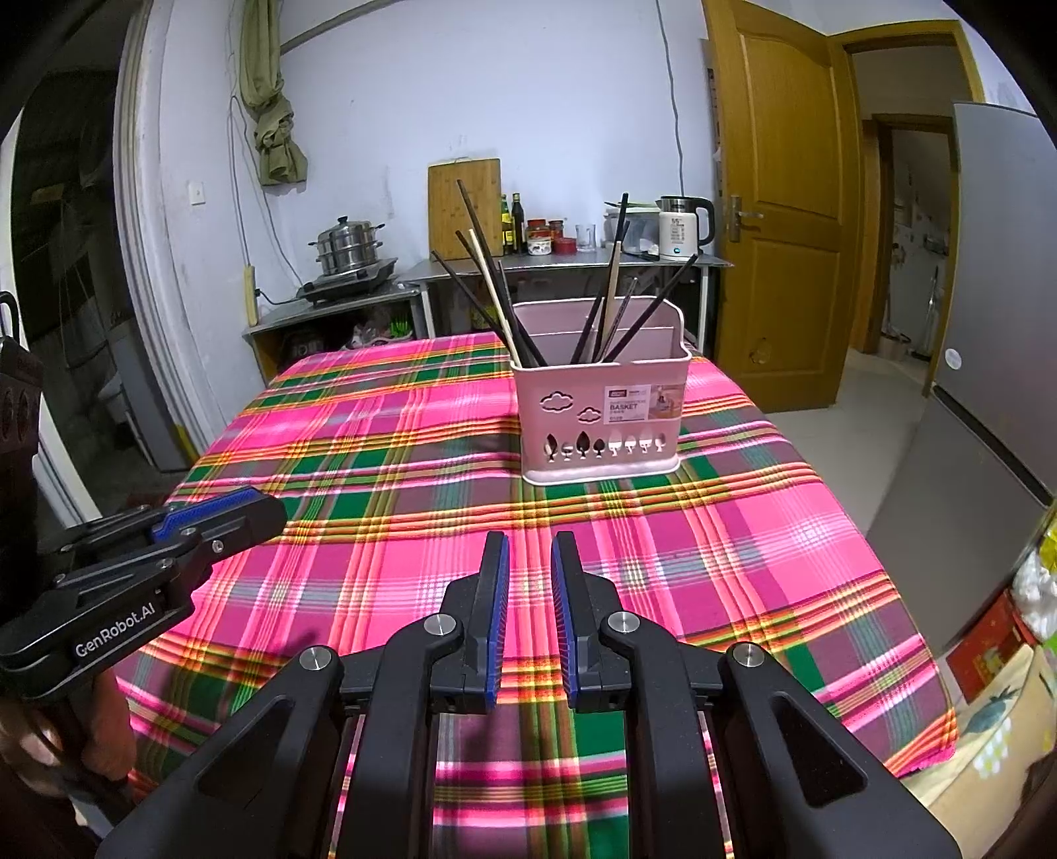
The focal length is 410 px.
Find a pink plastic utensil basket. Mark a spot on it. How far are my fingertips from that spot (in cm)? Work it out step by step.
Where the fingertips would meet: at (529, 556), depth ≈ 12.9 cm
Pink plastic utensil basket: at (592, 421), depth ≈ 33.3 cm
Forward = object depth - fingertip depth = 33.3 - 12.9 = 20.4 cm
Right of the fingertips ≈ 5.4 cm
Down from the fingertips ≈ -5.5 cm
Straight-line distance = √(forward² + right² + down²) = √(20.4² + 5.4² + (-5.5)²) = 21.8 cm
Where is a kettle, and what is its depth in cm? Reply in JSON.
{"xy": [680, 242], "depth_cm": 121.6}
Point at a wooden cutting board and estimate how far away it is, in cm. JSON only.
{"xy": [449, 216], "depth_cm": 150.7}
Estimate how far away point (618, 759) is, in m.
0.164
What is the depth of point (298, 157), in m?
1.268
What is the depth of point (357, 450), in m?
0.438
